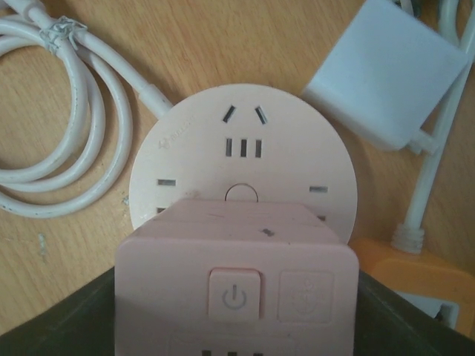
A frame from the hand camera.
### If you pan a magnifier upward starting at the photo's bottom edge, which of the orange strip or the round pink socket disc does it pass over first?
A) the round pink socket disc
B) the orange strip
B) the orange strip

### In the OpenGL convention, where the camera looks down the negative z axis, which object has the more negative z value, the round pink socket disc or the pale pink cube adapter?
A) the round pink socket disc
B) the pale pink cube adapter
A) the round pink socket disc

### Suppose the frame were flipped horizontally; would the round pink socket disc then be rightward of the orange strip?
A) no
B) yes
B) yes

### To put a marker next to the orange strip on the side farthest from the round pink socket disc, should it go on the right or left of the orange strip in the photo?
A) right
B) left
A) right

### If the pale pink cube adapter were picked up and set down right beside the orange strip, would it have moved mostly away from the camera or toward the camera?
A) toward the camera
B) away from the camera
B) away from the camera

